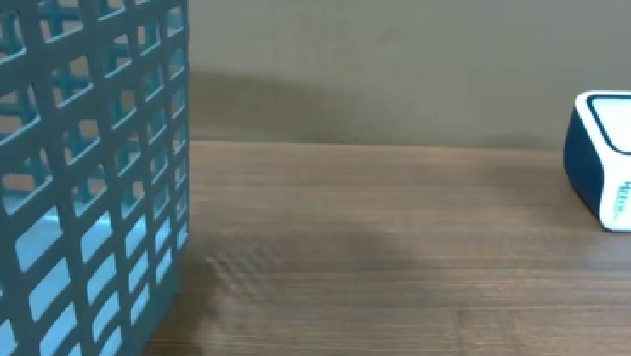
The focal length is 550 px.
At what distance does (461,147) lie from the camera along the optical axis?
2.063 feet

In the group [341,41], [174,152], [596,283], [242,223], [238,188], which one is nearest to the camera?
[174,152]

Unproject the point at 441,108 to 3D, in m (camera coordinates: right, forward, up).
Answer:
(0.139, 0.609, 0.076)

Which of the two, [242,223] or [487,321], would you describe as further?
[242,223]

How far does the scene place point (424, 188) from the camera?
0.532 metres

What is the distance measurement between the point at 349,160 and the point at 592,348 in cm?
31.1

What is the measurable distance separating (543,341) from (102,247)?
0.270 meters

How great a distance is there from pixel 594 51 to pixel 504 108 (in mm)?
106

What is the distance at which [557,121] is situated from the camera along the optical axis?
1.997 feet

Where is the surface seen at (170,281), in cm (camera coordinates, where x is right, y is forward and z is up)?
(-9.5, 36.7, -6.9)

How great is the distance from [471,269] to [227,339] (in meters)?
0.191

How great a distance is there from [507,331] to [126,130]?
263 millimetres

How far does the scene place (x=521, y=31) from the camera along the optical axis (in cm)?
56.6

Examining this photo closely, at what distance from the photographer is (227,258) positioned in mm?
430

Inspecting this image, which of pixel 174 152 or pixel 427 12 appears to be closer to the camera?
pixel 174 152

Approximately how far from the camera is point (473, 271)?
1.354ft

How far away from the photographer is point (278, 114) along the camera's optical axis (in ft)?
2.039

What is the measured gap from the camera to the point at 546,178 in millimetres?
551

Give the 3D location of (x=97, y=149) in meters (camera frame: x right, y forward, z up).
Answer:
(-0.091, 0.237, 0.012)

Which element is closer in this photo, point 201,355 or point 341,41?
point 201,355

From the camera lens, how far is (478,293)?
0.389 metres

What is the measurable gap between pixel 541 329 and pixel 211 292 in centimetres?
22.7

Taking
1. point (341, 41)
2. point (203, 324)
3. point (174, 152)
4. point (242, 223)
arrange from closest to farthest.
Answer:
1. point (174, 152)
2. point (203, 324)
3. point (242, 223)
4. point (341, 41)
